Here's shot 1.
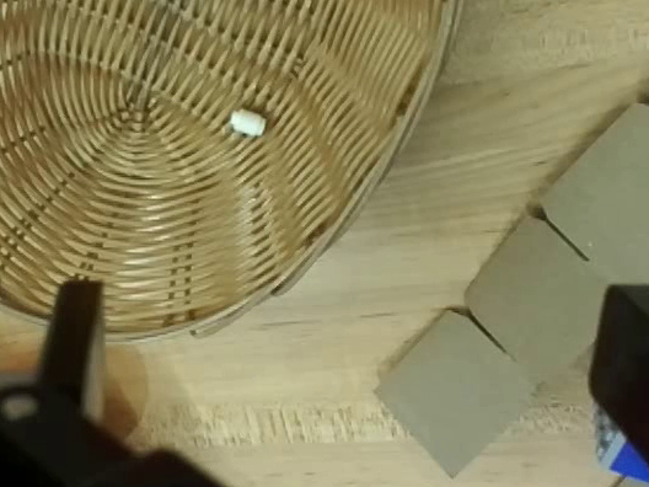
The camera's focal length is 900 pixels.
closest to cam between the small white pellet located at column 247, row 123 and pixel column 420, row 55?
pixel column 420, row 55

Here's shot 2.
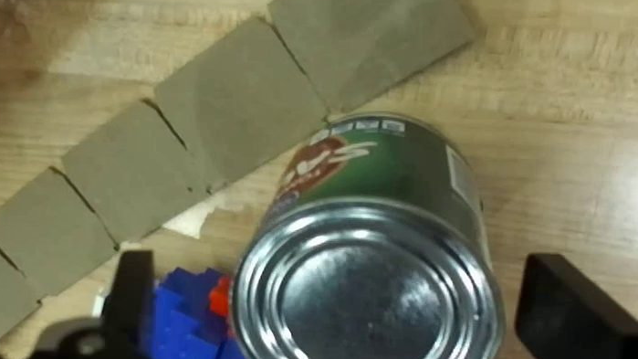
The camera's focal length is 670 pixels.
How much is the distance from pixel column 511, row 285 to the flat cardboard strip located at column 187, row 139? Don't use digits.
twelve centimetres

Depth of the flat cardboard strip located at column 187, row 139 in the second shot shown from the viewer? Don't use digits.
twenty-four centimetres

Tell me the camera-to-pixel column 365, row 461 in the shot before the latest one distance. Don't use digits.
forty-one centimetres

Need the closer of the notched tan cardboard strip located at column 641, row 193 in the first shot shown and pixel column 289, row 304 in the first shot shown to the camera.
the notched tan cardboard strip located at column 641, row 193 in the first shot shown

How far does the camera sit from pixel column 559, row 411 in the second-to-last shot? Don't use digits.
thirty-eight centimetres

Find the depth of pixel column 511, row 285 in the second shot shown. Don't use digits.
twenty-four centimetres

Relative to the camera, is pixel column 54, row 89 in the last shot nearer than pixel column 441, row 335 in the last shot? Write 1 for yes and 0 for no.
0

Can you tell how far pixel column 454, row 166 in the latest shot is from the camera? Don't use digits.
twenty centimetres

